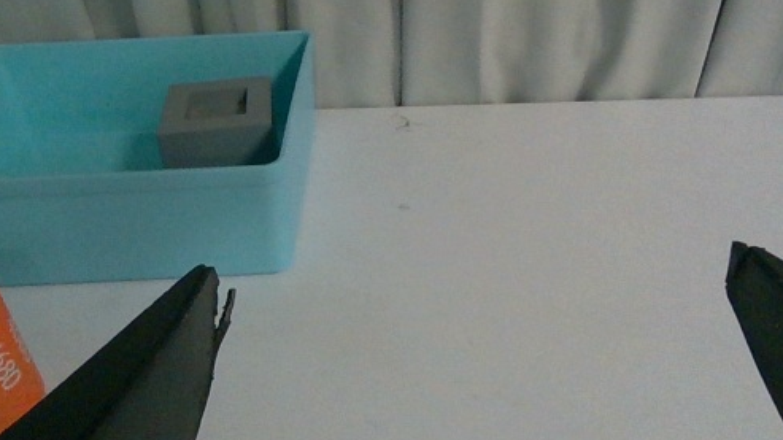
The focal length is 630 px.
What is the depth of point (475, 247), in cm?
49.7
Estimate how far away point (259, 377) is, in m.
0.396
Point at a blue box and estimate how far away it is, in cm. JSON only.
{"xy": [56, 143], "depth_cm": 64.2}
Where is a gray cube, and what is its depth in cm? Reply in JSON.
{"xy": [215, 121], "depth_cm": 50.2}
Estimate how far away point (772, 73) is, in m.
0.664
